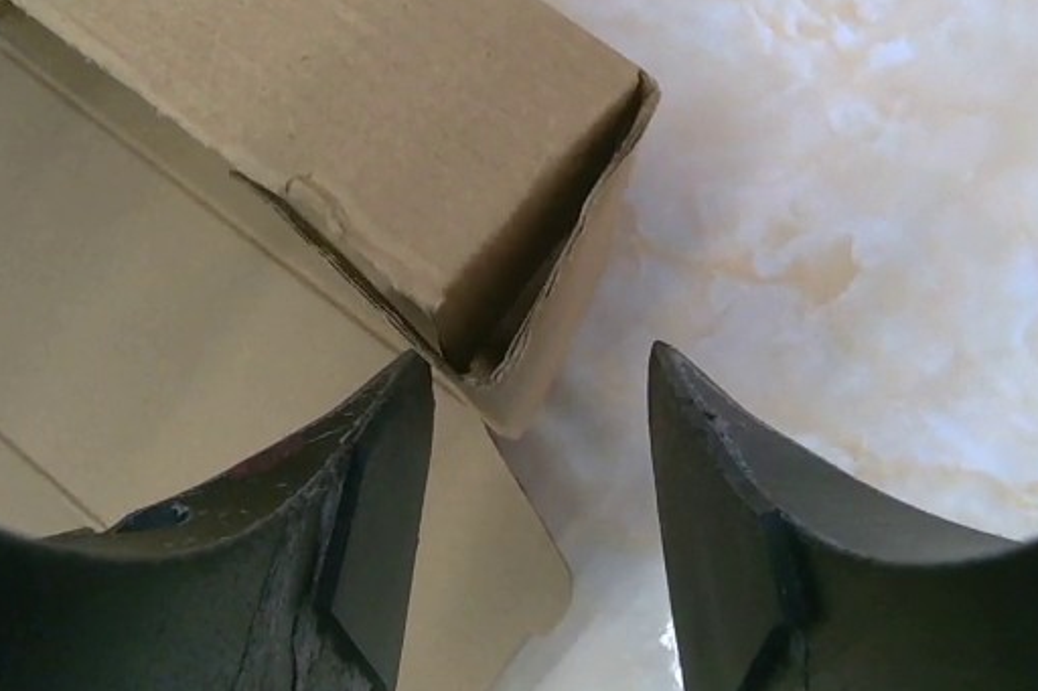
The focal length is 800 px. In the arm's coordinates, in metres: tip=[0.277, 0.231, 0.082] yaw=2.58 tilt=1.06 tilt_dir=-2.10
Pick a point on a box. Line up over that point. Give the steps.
Box: at (262, 142)
Where the gripper would land: (559, 380)
Error right in the image ≈ -0.042 m
Error up in the image ≈ 0.034 m
Image right, in the arm's axes = (cos(yaw), sin(yaw)) = (cos(2.58), sin(2.58)) = (-0.846, 0.533)
Image up, in the arm's axes = (-sin(yaw), cos(yaw)) = (-0.533, -0.846)
Move = error right × image right + error up × image up = -0.042 × (-0.846, 0.533) + 0.034 × (-0.533, -0.846) = (0.017, -0.051) m
New position = tip + move = (0.277, 0.231) + (0.017, -0.051) = (0.294, 0.180) m
Length of the move = √(0.017² + (-0.051)²) = 0.054 m
Lined up before moving (within 0.02 m)? 0.054 ≥ 0.02, so no
